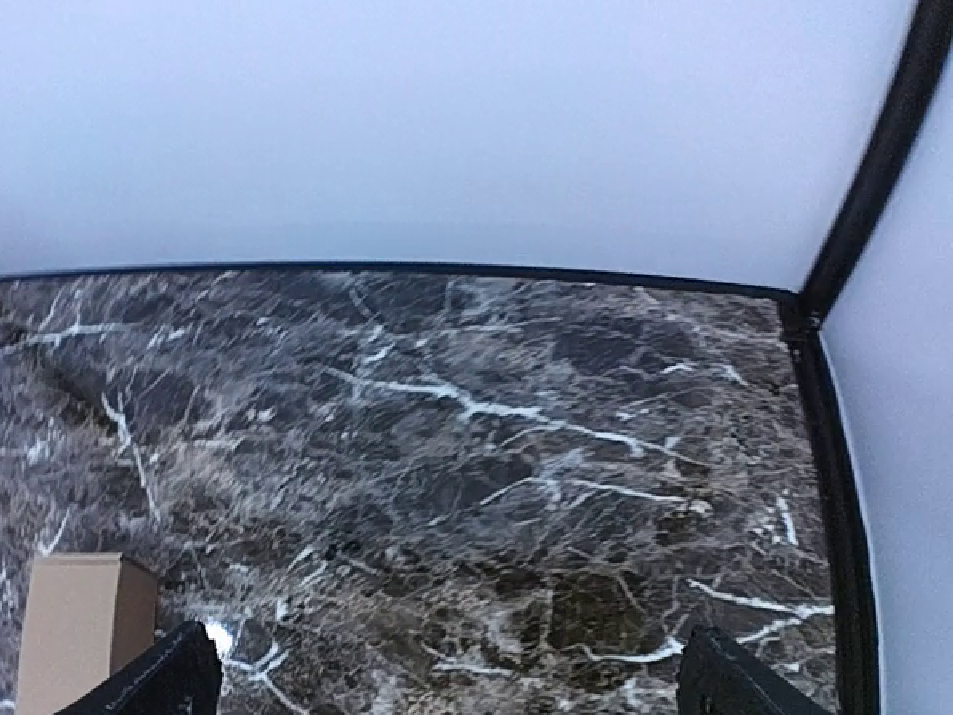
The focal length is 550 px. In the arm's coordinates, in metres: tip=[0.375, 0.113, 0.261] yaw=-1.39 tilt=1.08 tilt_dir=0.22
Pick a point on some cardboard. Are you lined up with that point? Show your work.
Cardboard: pixel (88, 619)
Going straight down, the gripper lands at: (485, 710)
Error right in the picture ≈ -0.262 m
Error up in the picture ≈ 0.031 m
Picture right, in the arm's axes = (cos(yaw), sin(yaw)) = (cos(-1.39), sin(-1.39)) = (0.180, -0.984)
Picture up, in the arm's axes = (-sin(yaw), cos(yaw)) = (0.984, 0.180)
Move = error right · picture right + error up · picture up = -0.262 · (0.180, -0.984) + 0.031 · (0.984, 0.180) = (-0.017, 0.263) m
Target = tip + move = (0.375, 0.113) + (-0.017, 0.263) = (0.358, 0.376) m
Length of the move = √((-0.017)² + 0.263²) = 0.264 m
Lined up (within 0.02 m)? 0.264 ≥ 0.02, so no
